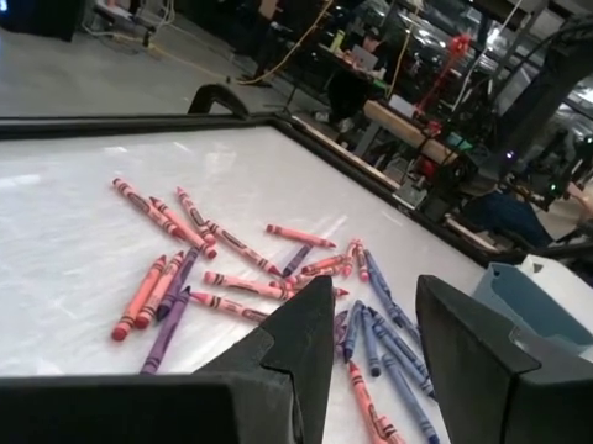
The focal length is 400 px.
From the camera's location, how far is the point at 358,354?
340mm

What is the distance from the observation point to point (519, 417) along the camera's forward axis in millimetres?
53

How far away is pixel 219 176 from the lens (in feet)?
1.674

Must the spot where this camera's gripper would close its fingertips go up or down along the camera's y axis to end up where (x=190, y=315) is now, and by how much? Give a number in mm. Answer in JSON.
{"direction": "down", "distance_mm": 47}

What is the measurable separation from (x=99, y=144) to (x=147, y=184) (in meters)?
0.074

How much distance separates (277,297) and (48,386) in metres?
0.318

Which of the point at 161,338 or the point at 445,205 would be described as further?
the point at 445,205

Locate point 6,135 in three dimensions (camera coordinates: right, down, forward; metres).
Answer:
(-0.247, -0.075, 0.368)

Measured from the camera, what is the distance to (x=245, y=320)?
1.040 ft

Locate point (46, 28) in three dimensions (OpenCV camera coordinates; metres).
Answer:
(-1.448, -1.126, 2.474)

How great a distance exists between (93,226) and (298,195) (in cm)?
30.4

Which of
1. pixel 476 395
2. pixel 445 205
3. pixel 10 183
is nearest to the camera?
pixel 476 395

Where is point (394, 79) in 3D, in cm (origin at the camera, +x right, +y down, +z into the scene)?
(70.2, -101.6, 278.5)

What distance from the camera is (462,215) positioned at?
0.733 m

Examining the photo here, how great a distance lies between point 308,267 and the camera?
0.407 m

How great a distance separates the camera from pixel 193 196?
439 mm

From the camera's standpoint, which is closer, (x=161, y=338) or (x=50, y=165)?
(x=161, y=338)

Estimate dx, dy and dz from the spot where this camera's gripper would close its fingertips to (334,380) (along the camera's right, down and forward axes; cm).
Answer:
(0.8, 10.3, 19.8)

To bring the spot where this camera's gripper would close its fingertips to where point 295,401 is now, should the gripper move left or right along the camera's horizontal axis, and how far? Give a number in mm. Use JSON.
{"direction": "left", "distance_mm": 22}

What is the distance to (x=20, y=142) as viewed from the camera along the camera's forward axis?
379 millimetres

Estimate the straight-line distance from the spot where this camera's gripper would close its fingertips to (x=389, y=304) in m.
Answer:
0.331

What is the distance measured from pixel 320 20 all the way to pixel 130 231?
10.158 ft

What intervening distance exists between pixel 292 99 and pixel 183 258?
3172mm

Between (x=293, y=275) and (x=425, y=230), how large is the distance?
414 millimetres

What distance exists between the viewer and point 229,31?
3.547 m

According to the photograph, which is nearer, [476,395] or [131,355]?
[476,395]

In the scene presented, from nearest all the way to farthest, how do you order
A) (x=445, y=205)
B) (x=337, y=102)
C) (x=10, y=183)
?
(x=10, y=183), (x=445, y=205), (x=337, y=102)
